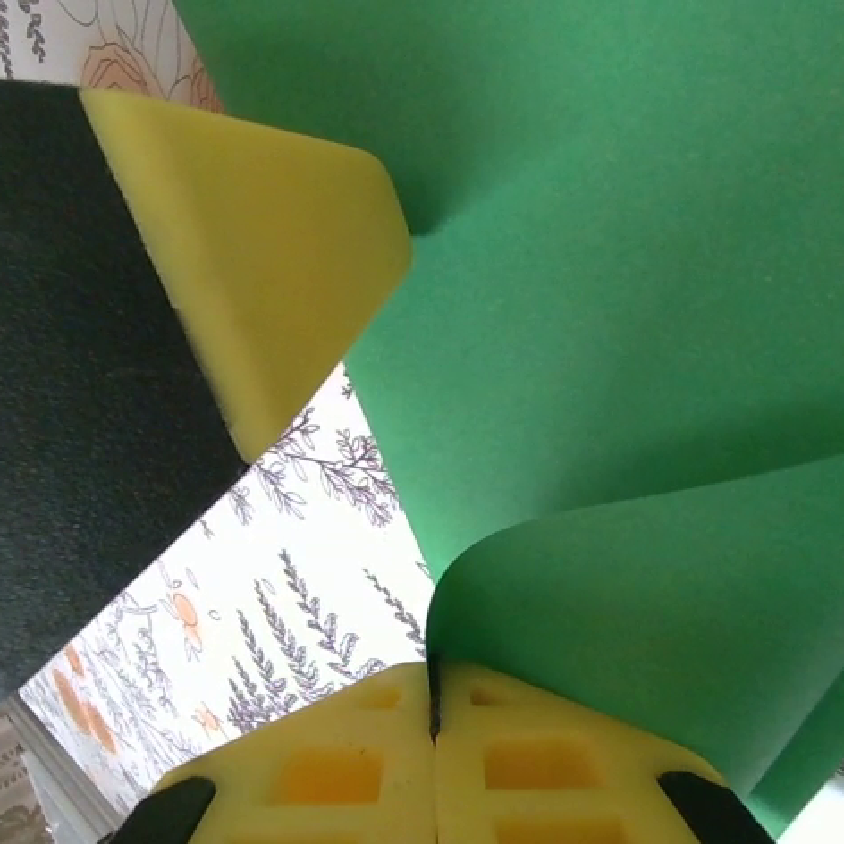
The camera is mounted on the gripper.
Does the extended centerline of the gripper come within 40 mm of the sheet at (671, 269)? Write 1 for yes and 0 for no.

0

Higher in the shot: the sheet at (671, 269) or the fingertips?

the sheet at (671, 269)

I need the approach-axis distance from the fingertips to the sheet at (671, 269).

0.6 cm

